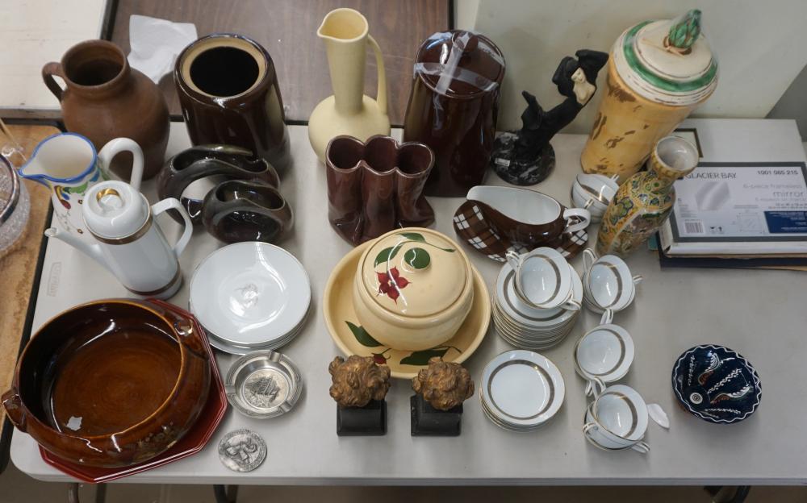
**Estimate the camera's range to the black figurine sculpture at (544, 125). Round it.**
I'd estimate 136 cm.

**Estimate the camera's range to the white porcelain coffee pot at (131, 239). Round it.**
I'd estimate 119 cm.

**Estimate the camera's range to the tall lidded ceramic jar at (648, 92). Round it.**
I'd estimate 128 cm.

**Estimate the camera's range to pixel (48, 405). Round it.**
I'd estimate 121 cm.

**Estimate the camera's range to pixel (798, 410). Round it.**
I'd estimate 131 cm.

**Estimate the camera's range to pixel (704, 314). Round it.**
I'd estimate 138 cm.

